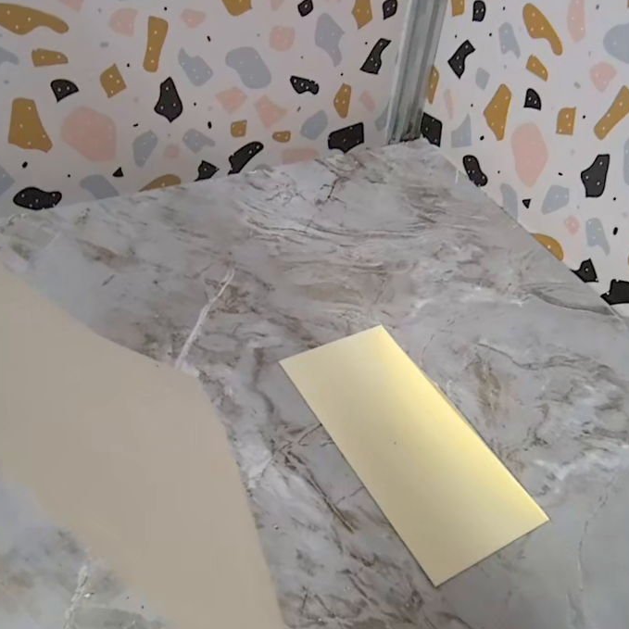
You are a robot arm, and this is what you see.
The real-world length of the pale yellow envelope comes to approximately 0.215 m.
